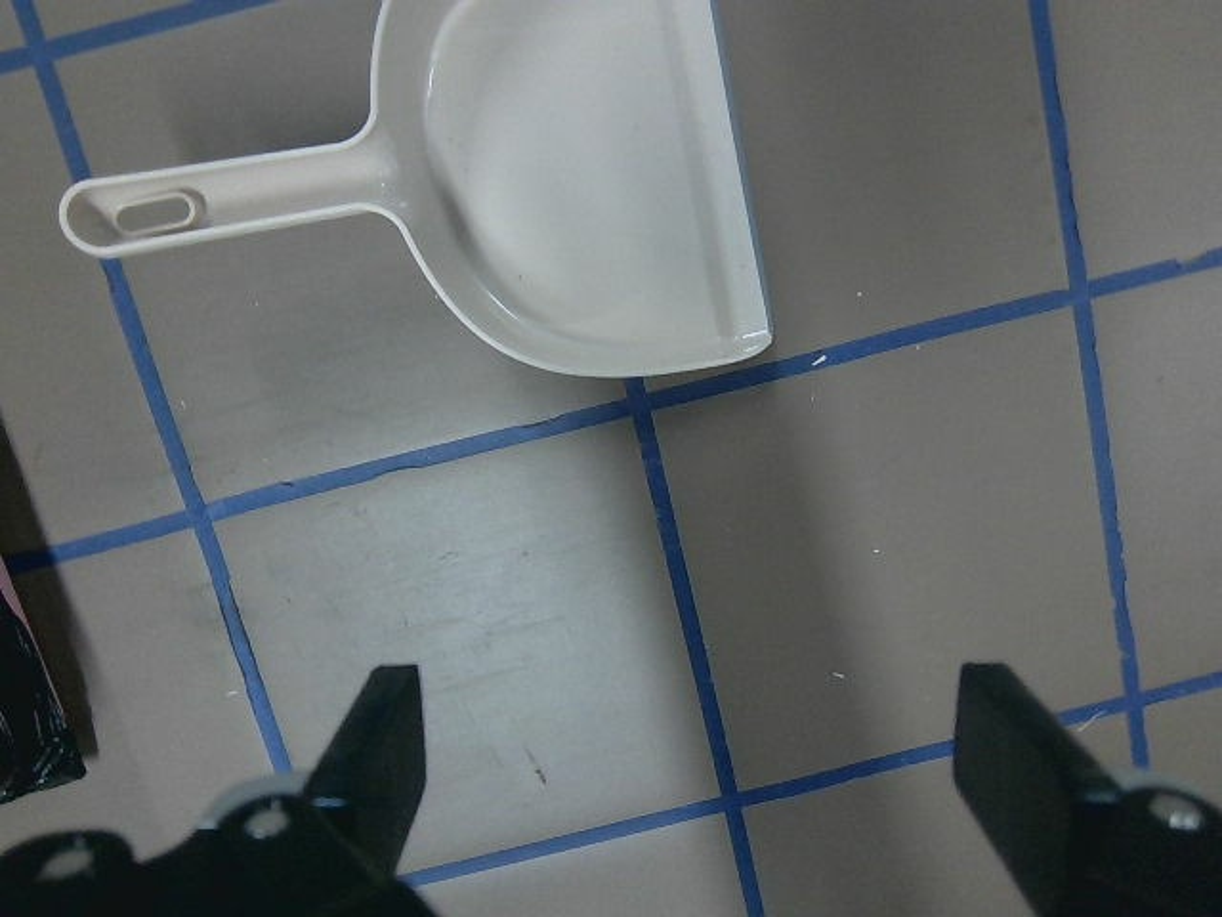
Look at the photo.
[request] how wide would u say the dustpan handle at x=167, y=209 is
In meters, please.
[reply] 0.029 m
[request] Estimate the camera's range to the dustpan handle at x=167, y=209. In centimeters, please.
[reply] 35.8 cm
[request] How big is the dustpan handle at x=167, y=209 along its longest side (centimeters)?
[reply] 12.6 cm
